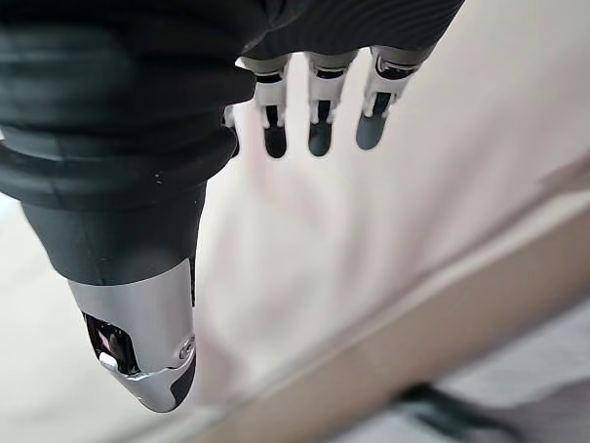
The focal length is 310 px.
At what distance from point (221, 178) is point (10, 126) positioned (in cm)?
27.6

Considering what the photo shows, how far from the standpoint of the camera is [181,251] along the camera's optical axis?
66 mm

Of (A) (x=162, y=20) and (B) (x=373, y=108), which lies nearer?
(A) (x=162, y=20)

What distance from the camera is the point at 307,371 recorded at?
0.396 meters

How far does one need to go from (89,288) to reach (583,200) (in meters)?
0.483

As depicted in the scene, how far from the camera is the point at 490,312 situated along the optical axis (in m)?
0.377

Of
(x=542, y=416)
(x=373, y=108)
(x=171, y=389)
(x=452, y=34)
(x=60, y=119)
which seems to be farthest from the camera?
(x=542, y=416)

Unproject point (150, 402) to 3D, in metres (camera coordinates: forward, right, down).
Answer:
(0.083, -0.041, 0.051)

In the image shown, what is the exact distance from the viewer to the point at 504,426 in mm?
501

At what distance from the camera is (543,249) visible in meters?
0.373

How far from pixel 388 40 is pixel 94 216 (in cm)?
10.0

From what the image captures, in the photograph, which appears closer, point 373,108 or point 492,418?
point 373,108

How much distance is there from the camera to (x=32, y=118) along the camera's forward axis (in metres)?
0.041

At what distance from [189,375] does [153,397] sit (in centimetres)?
1.1

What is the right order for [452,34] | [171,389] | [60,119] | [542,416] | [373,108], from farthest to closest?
[542,416] → [452,34] → [373,108] → [171,389] → [60,119]

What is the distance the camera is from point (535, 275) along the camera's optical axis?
1.223ft

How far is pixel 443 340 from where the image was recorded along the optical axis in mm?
380

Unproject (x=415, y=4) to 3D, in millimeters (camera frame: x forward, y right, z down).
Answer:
(87, 32, -58)

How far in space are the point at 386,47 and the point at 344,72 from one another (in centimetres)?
3.3

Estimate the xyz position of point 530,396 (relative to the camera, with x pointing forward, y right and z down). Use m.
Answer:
(0.511, 0.378, 0.283)

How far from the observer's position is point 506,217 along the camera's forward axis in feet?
1.157

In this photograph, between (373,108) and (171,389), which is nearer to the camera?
(171,389)

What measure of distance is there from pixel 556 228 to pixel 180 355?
0.442m
